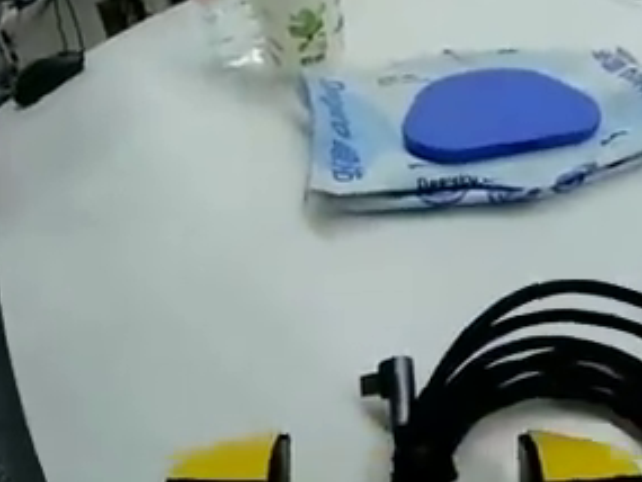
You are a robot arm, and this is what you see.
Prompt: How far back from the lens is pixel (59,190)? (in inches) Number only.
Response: 12.1

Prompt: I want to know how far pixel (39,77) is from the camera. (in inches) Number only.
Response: 18.7

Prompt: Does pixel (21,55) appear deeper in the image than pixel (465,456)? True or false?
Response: True

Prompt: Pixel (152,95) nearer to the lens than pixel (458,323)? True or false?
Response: False

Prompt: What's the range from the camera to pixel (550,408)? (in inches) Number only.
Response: 5.3

